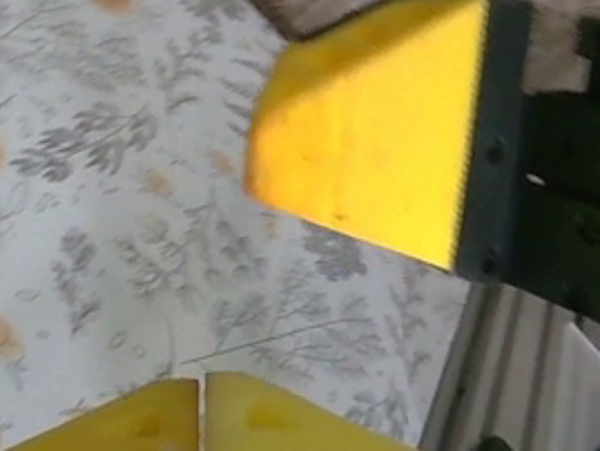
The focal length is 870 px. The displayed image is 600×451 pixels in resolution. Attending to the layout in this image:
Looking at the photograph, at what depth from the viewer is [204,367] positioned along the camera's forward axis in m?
0.405

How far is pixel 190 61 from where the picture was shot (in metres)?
0.531

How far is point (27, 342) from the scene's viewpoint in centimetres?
34.3

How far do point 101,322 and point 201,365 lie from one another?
0.178ft

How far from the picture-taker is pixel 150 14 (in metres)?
0.528

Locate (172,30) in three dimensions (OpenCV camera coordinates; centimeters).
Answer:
(-8.0, -12.3, 53.7)

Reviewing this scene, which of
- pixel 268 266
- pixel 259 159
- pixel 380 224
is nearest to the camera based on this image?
pixel 259 159

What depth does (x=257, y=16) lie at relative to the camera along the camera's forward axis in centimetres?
62.3

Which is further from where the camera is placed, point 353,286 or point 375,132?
point 353,286

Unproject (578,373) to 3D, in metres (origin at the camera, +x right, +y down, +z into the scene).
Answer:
(0.193, 0.101, 0.659)

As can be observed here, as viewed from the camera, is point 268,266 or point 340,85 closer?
point 340,85

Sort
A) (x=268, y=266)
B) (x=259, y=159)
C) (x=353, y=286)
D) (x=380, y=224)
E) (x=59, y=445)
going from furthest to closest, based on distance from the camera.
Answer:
(x=353, y=286) → (x=268, y=266) → (x=380, y=224) → (x=259, y=159) → (x=59, y=445)

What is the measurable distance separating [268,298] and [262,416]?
379 mm

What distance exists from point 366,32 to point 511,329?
487mm

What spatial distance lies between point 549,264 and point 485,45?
0.163 ft

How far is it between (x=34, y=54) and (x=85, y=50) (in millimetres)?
39

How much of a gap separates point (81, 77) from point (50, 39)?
0.088 ft

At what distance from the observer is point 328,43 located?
16.9 cm

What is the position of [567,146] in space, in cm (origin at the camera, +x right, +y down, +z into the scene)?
(5.7, -1.7, 19.3)

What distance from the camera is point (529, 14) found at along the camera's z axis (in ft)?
0.609

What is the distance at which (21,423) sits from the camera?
0.323 m

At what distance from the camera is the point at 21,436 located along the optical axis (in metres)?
0.320

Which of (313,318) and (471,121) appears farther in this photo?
(313,318)
